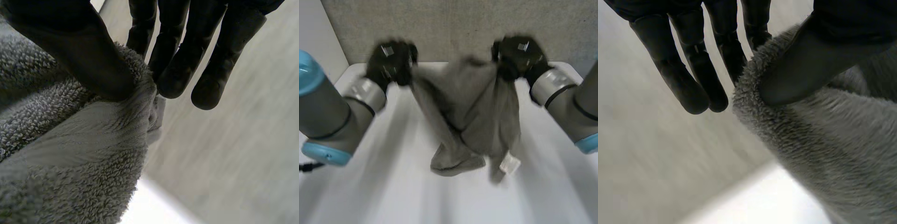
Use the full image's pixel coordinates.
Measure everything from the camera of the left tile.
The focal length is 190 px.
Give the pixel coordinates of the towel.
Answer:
(68,154)

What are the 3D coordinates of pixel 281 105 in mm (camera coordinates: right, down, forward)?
(358, -17, 509)

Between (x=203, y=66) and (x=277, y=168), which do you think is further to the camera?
(x=203, y=66)

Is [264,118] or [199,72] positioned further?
[199,72]

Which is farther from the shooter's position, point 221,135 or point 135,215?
point 221,135

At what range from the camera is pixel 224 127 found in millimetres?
565

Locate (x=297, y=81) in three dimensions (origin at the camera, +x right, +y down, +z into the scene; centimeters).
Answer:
(39.6, -8.2, 50.1)

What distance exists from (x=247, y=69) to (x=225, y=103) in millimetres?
120

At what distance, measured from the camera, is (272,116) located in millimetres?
515

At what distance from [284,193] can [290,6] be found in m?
0.519

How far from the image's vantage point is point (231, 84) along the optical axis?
1.877 feet

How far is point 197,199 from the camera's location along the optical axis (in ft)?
1.875

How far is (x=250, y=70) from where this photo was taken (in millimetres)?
555

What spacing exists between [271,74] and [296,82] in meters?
0.062

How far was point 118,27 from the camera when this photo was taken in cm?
80.3

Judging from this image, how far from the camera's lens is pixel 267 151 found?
0.510 metres

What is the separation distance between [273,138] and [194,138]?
0.214 meters

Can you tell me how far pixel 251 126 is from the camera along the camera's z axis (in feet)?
1.755
